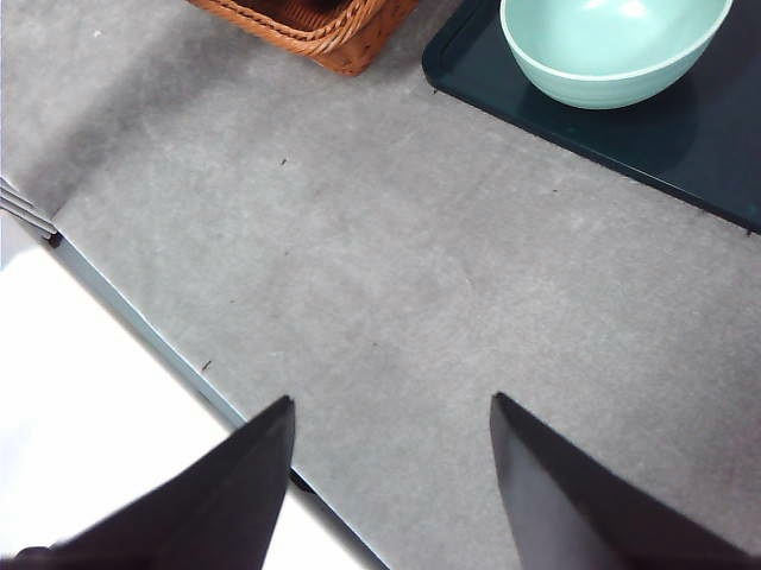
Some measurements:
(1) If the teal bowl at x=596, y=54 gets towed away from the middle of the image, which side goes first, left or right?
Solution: right
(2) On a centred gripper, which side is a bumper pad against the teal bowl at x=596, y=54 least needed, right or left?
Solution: left
